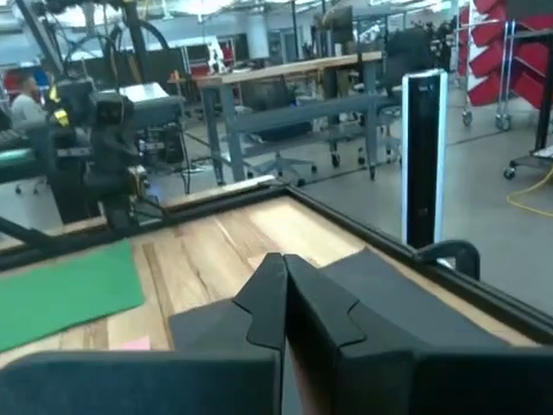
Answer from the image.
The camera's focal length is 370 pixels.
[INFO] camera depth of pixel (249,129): 289.3cm
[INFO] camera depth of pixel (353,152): 403.2cm
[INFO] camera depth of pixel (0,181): 98.0cm
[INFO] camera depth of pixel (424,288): 47.3cm
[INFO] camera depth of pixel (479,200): 267.5cm
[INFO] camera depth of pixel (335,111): 304.8cm
